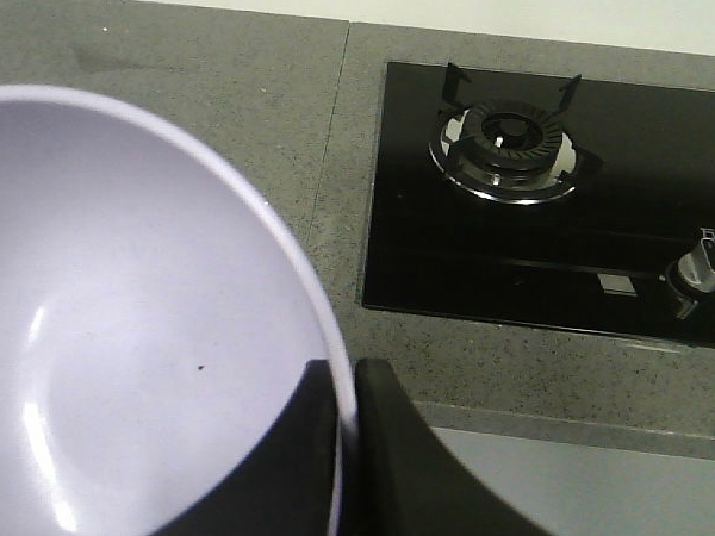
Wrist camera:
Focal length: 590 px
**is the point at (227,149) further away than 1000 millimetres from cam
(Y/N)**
N

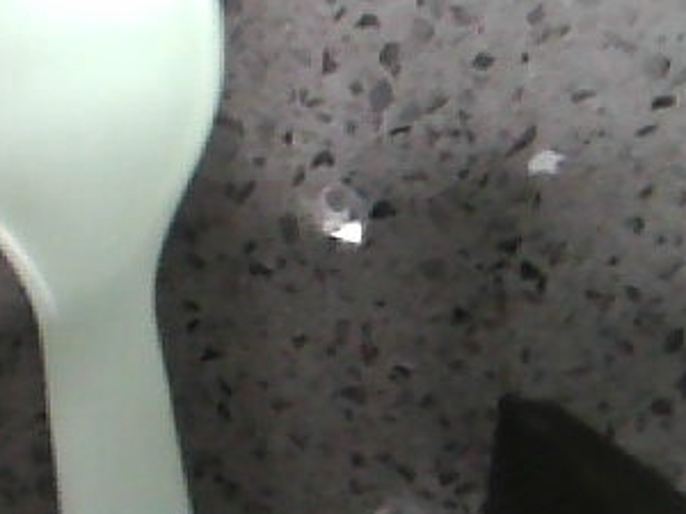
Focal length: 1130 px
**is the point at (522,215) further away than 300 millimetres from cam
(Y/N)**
N

